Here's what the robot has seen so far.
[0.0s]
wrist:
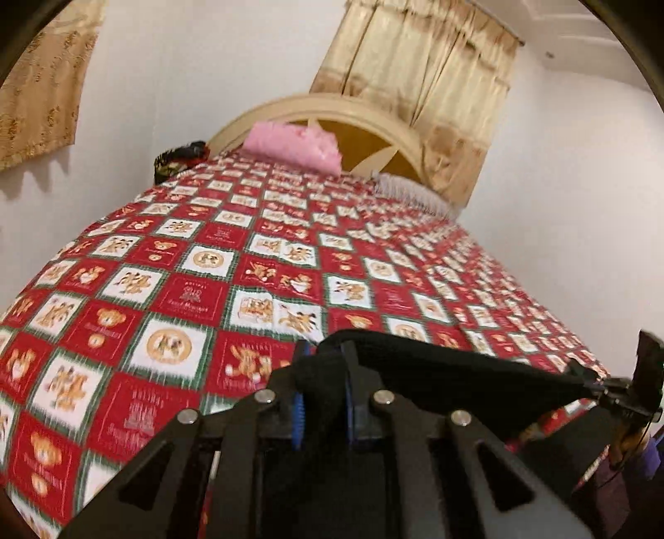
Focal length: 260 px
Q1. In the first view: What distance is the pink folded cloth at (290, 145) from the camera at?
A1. Around 47.3in.

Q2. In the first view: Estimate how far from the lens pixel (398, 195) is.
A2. It's roughly 58.1in from the lens.

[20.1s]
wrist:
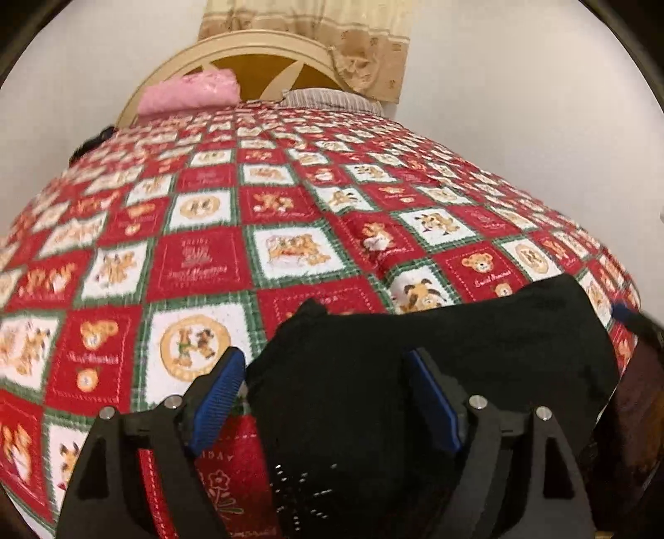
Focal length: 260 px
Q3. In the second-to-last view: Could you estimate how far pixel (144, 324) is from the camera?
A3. It's about 9.6in away.

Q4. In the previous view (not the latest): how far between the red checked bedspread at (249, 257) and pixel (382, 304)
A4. Somewhere around 9.8in.

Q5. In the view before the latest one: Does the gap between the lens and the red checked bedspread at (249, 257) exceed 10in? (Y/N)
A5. Y

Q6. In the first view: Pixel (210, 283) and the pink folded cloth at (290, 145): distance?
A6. It's about 44.2in.

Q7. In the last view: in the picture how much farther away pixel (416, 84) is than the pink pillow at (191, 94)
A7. 22.6in, approximately.

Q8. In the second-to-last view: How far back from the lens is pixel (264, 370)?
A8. 10.3in from the camera.

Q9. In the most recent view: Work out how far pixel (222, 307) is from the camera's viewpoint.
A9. About 7.0in.

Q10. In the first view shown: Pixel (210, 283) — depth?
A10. It's 13.7in away.

